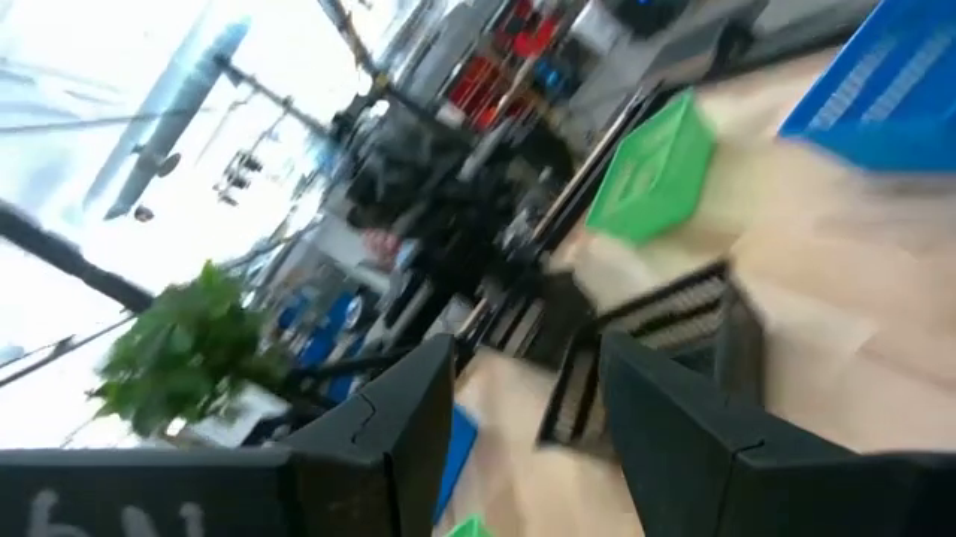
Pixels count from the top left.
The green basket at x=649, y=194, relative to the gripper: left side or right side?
Right, as far as I can tell.
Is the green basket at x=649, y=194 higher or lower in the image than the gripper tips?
The green basket at x=649, y=194 is higher in the image.
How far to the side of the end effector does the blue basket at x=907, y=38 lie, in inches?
That's 10.7 in right.
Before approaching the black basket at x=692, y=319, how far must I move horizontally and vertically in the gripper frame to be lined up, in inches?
The gripper should go 5.3 in right and 3.7 in down.
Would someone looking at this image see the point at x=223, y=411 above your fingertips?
No.
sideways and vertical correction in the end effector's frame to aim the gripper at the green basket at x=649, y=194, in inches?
It's 5.9 in right and 1.6 in down.
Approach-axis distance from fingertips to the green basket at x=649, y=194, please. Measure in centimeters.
37.2 cm forward.
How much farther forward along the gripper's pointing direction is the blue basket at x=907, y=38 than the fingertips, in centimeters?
Around 26.1 cm forward.
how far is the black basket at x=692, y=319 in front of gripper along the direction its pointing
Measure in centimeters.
About 20.6 cm along the axis.
